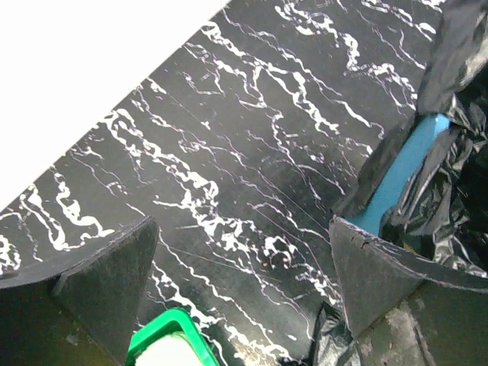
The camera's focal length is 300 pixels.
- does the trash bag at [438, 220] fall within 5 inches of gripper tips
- yes
